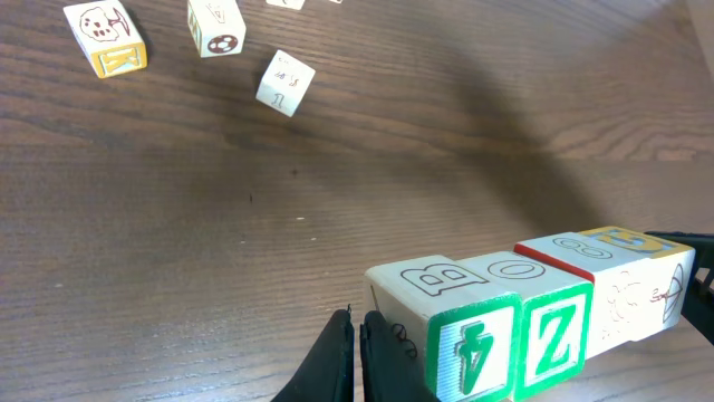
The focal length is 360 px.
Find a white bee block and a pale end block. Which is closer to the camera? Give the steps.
White bee block: pixel (107, 37), depth ≈ 21.2 cm
Pale end block: pixel (452, 313), depth ≈ 8.0 cm
Compare the depths: 8.0 < 21.2
Closer to the camera: pale end block
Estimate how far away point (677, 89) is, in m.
0.588
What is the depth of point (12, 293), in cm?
19.1
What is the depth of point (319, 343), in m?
0.074
